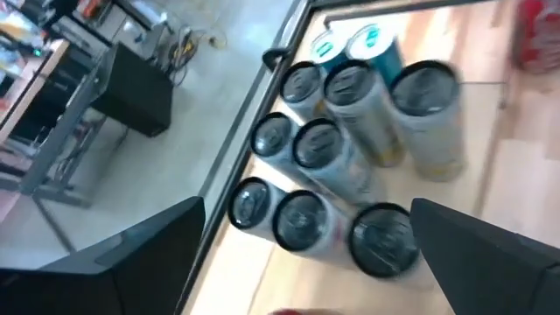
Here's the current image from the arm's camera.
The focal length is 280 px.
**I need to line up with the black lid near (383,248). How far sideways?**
right 6.1 cm

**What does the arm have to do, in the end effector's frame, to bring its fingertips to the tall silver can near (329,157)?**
right 3.1 cm, down 2.9 cm, forward 14.2 cm

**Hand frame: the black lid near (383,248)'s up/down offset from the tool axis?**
down 7.1 cm

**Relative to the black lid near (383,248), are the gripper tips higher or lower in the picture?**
higher

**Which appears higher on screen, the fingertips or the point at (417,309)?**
the fingertips

